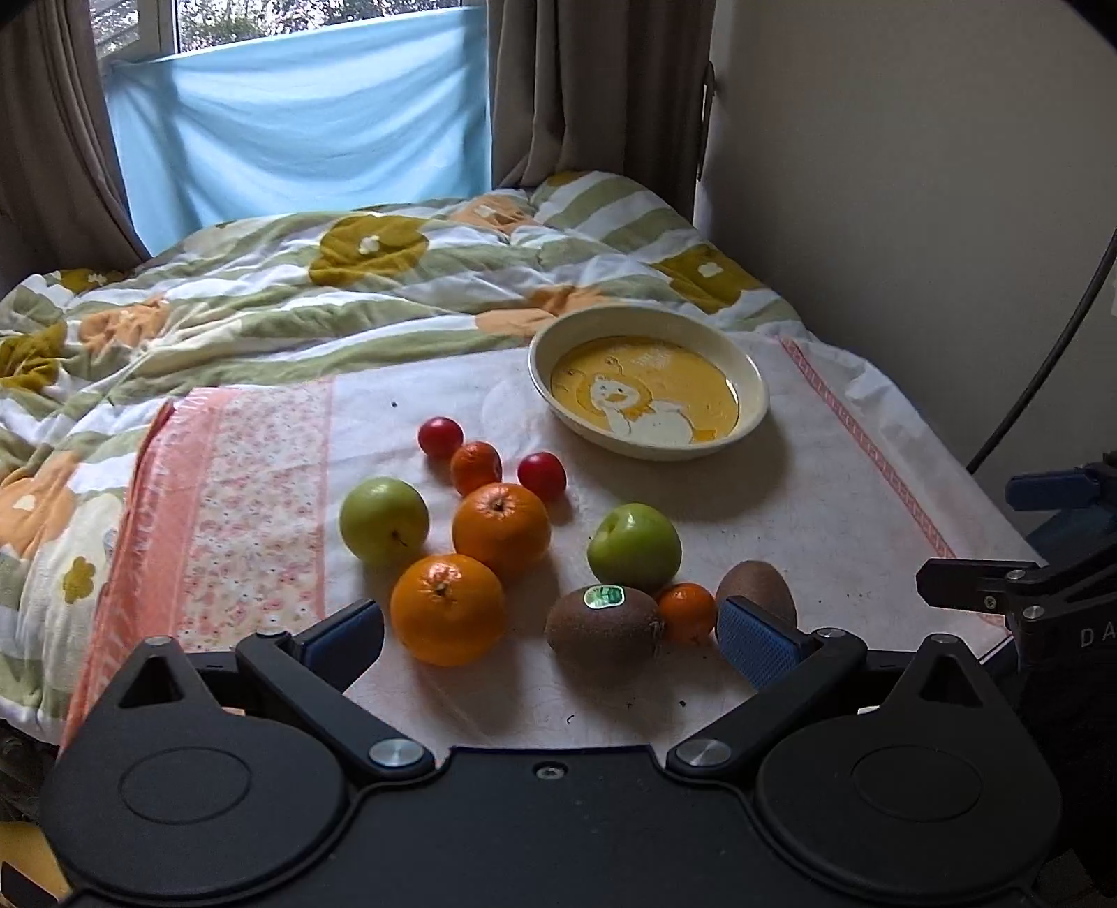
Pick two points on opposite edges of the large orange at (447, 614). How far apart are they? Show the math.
Actual size ≈ 5.8 cm
Opposite edges: (442, 555), (453, 666)
Size in the image = √((453 − 442)² + (666 − 555)²) = 112 px
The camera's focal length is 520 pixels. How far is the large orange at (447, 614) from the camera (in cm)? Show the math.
Depth = focal length × actual size ÷ size in the image = 520 × 5.8 ÷ 112 = 26.9 cm
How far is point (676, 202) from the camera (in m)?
1.40
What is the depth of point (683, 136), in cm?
123.4
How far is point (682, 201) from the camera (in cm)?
138.8
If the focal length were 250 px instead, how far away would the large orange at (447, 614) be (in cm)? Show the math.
Depth = focal length × actual size ÷ size in the image = 250 × 5.8 ÷ 112 = 12.9 cm
